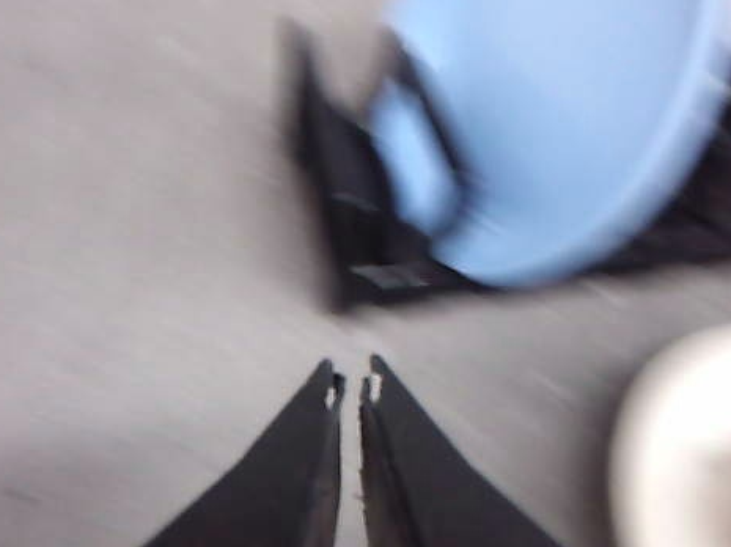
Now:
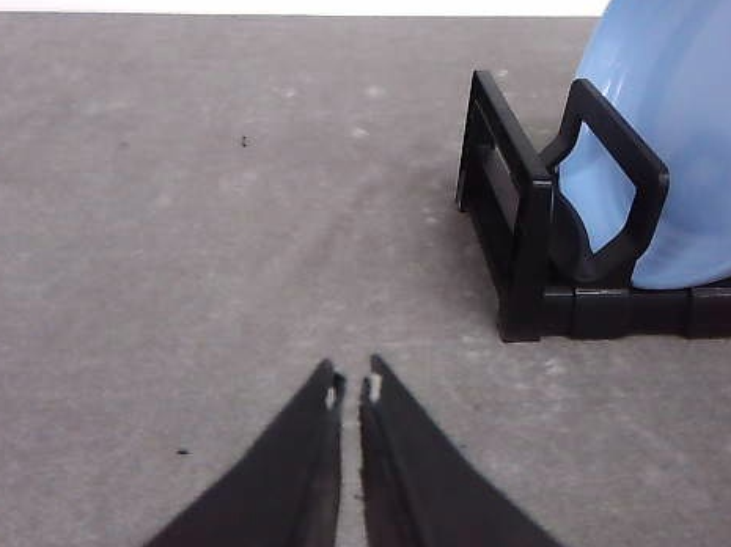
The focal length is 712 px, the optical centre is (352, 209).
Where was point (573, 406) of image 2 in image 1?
hidden
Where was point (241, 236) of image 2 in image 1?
[44, 207]
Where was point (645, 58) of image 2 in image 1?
out of view
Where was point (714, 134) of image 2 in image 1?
[519, 99]
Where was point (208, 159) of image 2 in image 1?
out of view
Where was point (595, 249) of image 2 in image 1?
[409, 217]
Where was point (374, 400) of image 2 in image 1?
on the gripper
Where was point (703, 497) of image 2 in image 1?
[487, 462]
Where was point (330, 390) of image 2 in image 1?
on the gripper
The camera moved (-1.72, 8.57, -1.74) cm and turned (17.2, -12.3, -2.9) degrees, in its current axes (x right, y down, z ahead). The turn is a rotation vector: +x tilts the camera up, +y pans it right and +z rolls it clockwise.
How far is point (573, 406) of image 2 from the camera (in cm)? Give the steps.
Same point in image 1: hidden, so can't triangulate
Depth by eye: about 27.9 cm
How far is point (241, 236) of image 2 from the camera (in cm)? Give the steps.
Same point in image 1: (44, 207)
Lens distortion: small
Without the rotation = (44, 207) rotated by (-17.2, 12.3, 2.9) degrees = (200, 409)
Parallax in y = 409 - 236 = 173 px
Pixels from centre = 409 - 209 = 200 px
Depth = (focal length * move down - pixels from centre * move ahead) / parallax = (712 * 8.57 - 200 * (-1.74)) / 173 = (6101.84 - (-348)) / 173 = 6449.84 / 173 = 37.3 cm
